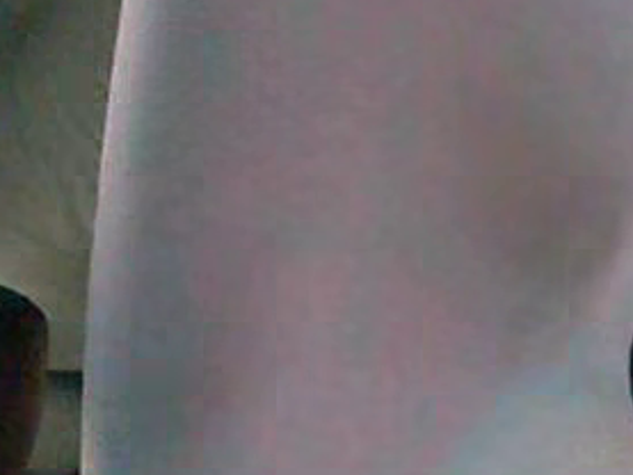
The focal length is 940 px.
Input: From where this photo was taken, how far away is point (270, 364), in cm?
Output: roughly 10.9 centimeters
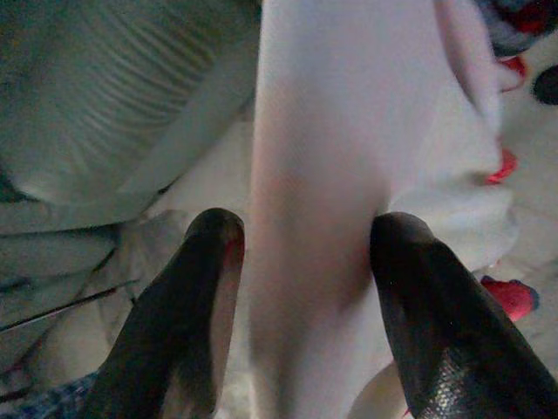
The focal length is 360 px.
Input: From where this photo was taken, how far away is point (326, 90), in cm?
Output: roughly 7.2 centimeters
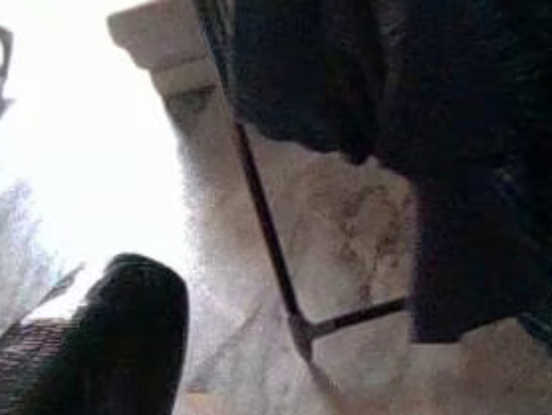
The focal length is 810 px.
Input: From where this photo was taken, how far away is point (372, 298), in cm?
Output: roughly 101.4 centimeters
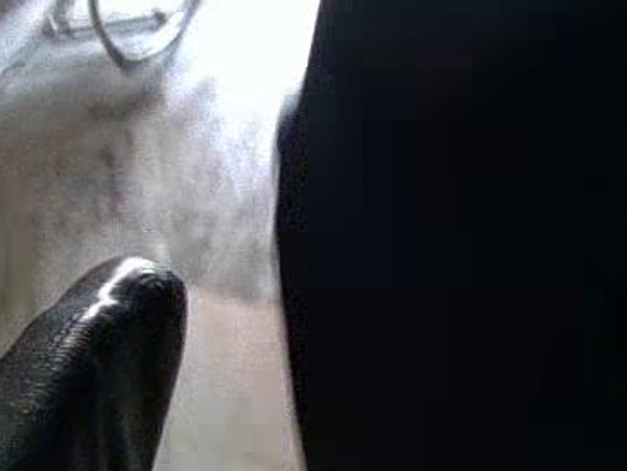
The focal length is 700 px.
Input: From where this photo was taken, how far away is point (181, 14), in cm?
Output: roughly 140.7 centimeters
